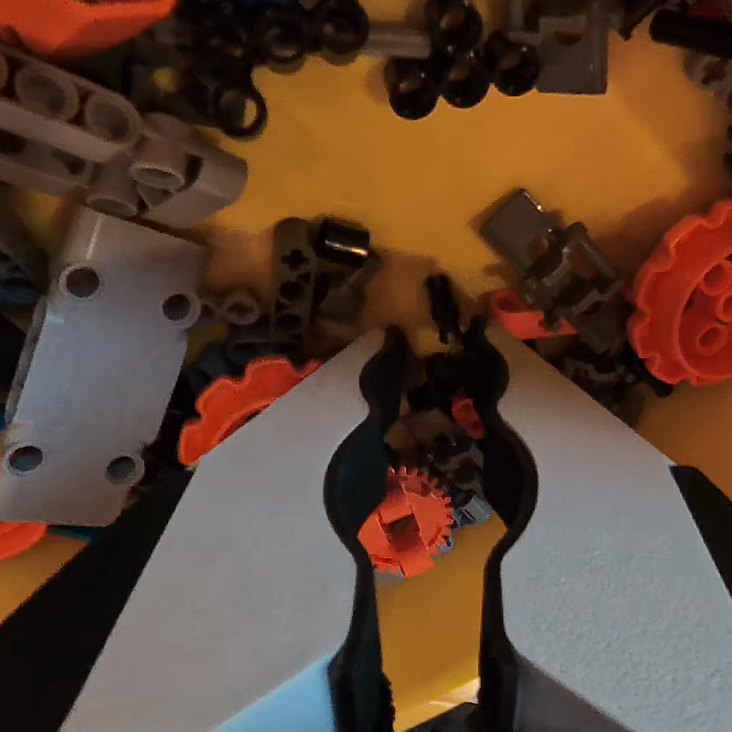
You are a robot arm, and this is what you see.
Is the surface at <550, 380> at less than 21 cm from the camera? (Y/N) Y.
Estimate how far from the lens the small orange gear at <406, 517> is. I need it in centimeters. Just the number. 18.8
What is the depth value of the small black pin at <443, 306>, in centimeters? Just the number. 14.7
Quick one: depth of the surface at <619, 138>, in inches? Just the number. 5.0
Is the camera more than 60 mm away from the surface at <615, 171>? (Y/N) Y.
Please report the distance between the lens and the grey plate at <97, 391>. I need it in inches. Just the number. 5.2
